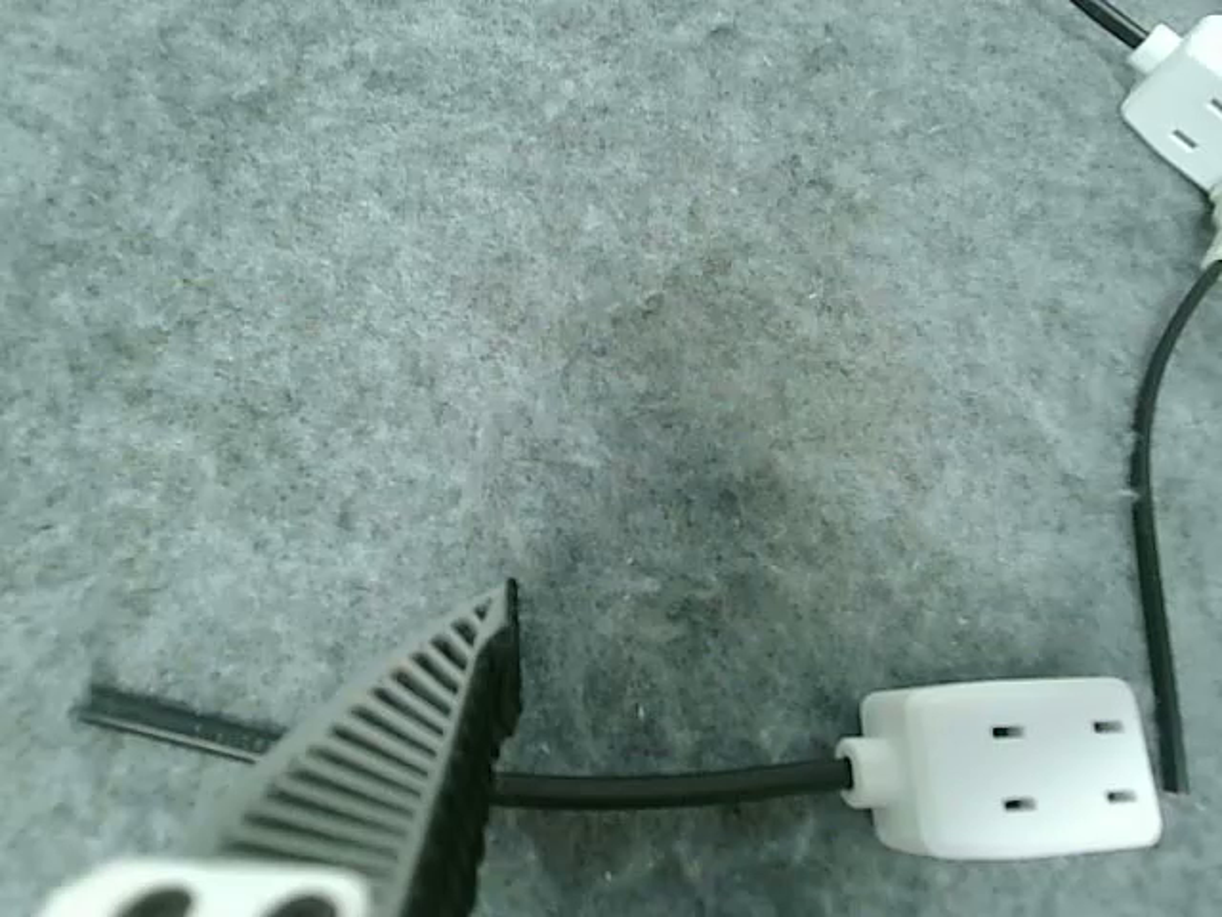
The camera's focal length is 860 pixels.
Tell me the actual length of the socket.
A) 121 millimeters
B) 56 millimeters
B)
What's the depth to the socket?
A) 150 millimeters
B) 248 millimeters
A)
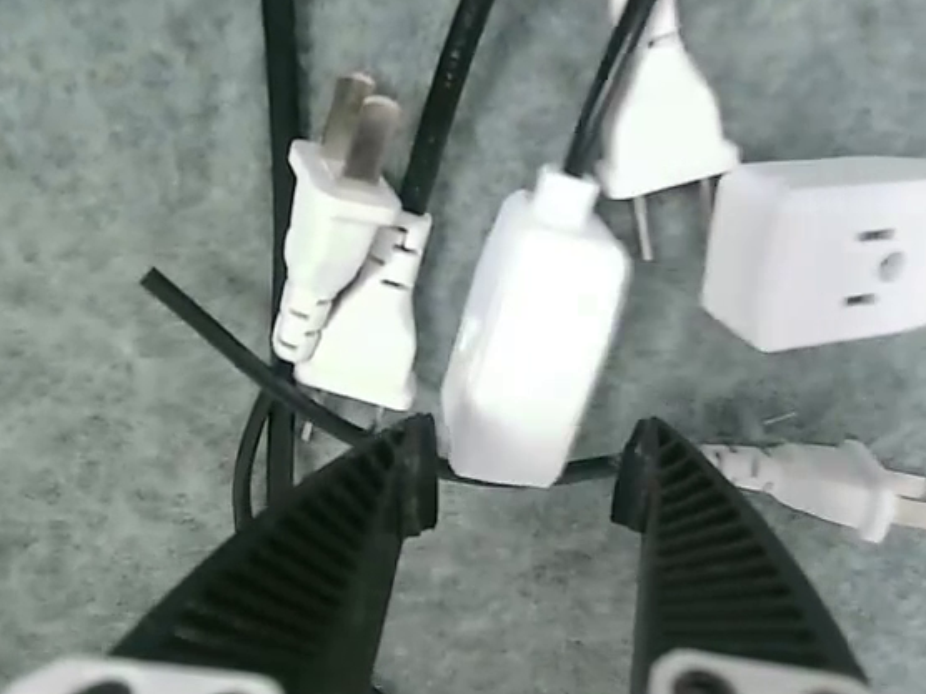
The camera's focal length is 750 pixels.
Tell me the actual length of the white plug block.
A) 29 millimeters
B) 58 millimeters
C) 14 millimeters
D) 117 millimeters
B)
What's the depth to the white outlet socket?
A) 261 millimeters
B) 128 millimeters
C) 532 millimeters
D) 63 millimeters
B)
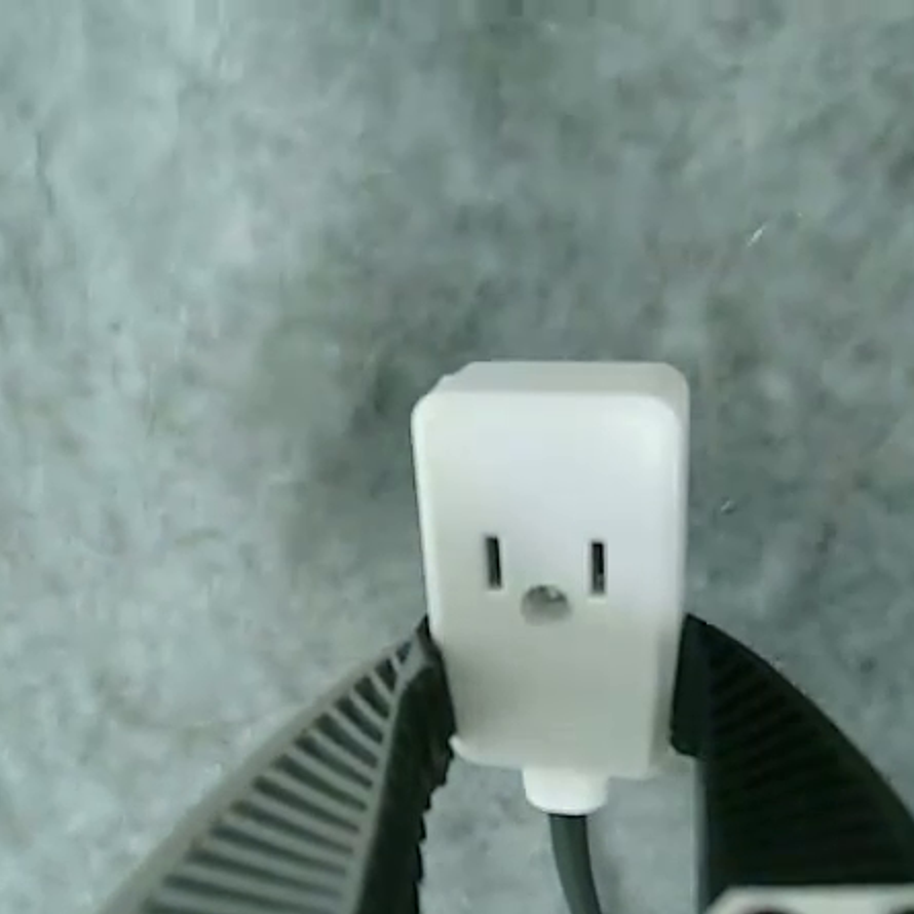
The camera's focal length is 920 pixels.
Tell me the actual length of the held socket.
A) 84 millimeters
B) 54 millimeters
B)
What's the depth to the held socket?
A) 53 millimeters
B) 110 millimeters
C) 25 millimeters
B)
